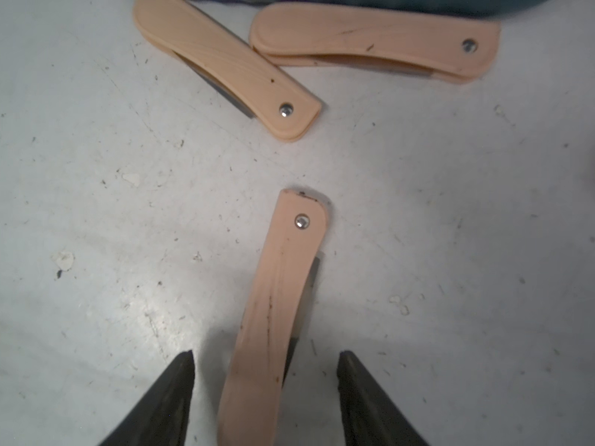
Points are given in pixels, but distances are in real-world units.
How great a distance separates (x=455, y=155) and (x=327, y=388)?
0.328 feet

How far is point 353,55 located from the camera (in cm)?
11.2

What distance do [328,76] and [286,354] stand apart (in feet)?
0.36

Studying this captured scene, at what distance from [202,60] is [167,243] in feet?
0.26

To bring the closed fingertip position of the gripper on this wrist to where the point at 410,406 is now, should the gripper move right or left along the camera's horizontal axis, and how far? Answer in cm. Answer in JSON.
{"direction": "right", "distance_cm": 5.2}

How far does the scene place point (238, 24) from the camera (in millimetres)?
119

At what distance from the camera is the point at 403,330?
0.329ft

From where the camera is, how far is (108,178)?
0.11 m

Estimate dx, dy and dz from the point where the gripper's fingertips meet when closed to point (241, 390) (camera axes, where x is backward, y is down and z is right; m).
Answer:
(0.006, 0.006, -0.009)

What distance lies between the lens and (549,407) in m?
0.10

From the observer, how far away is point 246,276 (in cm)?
10.2

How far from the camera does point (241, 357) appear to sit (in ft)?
0.30

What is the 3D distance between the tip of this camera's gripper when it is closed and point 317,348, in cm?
2.0

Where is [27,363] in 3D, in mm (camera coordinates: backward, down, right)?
(-96, 58, -119)

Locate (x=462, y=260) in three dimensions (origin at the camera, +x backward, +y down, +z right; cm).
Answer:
(-10.5, 1.4, 6.2)

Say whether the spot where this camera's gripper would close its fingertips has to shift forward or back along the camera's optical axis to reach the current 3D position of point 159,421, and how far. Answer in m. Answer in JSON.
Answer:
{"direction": "back", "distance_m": 0.032}

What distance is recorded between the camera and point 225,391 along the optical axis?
8.8 cm

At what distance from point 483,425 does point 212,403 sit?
98 mm

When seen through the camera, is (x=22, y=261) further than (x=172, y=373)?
Yes

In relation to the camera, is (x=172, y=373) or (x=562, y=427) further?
(x=562, y=427)

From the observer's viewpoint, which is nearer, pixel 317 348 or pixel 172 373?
pixel 172 373

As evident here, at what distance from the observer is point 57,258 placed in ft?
0.33

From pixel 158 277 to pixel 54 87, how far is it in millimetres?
108

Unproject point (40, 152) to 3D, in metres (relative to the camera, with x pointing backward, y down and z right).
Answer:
(-0.108, -0.033, -0.127)

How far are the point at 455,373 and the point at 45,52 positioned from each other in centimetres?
23.3
